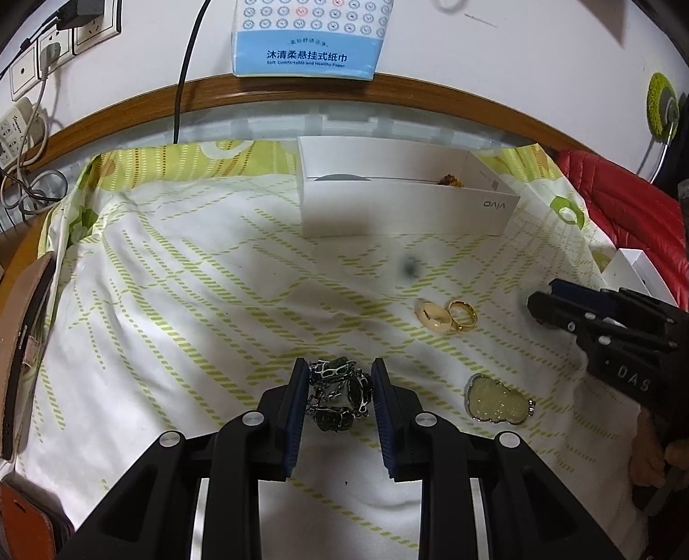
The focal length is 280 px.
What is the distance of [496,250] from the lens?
0.216 m

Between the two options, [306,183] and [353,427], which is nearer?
[353,427]

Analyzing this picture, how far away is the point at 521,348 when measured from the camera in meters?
0.152

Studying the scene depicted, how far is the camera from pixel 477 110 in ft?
0.995

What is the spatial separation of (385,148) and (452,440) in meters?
0.254

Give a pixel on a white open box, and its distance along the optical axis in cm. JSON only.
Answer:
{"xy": [403, 192], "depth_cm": 18.5}

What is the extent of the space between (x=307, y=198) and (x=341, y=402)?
0.126 meters

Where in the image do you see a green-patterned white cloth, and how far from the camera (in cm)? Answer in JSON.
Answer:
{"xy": [202, 283], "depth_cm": 16.2}

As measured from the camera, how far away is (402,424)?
7.2cm

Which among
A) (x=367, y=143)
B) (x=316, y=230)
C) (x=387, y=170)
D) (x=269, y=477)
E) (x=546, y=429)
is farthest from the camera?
(x=387, y=170)

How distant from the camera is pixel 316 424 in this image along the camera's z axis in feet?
0.372

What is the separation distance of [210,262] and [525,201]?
14.16 inches

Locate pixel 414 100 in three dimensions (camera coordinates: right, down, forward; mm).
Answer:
(88, -226, 289)

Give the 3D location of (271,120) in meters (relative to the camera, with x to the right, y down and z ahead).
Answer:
(-0.094, -0.209, 0.313)

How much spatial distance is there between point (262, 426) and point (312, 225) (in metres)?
0.148

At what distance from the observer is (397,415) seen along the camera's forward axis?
76 mm

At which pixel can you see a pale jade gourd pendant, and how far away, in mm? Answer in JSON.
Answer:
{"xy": [497, 398], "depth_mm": 129}

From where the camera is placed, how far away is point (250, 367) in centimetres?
13.0

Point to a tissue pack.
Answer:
(307, 33)

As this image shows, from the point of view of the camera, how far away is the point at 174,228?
0.192 metres

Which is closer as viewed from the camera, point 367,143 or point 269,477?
point 269,477
